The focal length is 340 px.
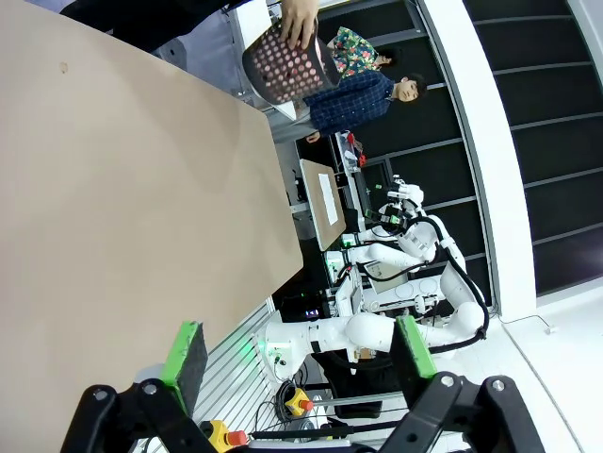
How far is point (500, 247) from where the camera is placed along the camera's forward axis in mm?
4173

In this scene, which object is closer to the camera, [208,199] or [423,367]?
[423,367]

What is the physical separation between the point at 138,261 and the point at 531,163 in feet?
16.147

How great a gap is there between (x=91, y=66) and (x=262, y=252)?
2.104 feet

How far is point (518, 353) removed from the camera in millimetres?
3379

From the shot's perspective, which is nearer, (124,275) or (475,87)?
(124,275)

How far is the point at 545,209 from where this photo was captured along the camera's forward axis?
389.2 cm

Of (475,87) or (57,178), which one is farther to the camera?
(475,87)

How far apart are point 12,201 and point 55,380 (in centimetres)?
20.5

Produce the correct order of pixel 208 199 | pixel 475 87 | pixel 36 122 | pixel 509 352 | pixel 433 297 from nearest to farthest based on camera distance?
pixel 36 122 < pixel 208 199 < pixel 433 297 < pixel 509 352 < pixel 475 87

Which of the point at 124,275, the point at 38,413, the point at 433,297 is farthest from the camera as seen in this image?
the point at 433,297

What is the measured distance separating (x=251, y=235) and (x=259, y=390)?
0.509 meters

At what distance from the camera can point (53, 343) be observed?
0.301m

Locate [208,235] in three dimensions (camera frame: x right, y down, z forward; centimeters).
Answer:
(-18.9, 0.7, 69.0)

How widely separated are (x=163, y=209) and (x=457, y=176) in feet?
15.654

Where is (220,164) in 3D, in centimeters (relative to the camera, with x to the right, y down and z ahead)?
(-19.4, -16.3, 80.4)

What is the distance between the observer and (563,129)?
363.5 centimetres

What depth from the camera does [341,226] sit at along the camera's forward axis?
9.526ft

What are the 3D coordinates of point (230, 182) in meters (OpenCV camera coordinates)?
(-0.175, -0.124, 0.842)

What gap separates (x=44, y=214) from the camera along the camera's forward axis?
326mm

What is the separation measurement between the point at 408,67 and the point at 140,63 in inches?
193.49

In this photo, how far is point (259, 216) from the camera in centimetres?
98.0

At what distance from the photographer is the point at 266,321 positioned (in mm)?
1185
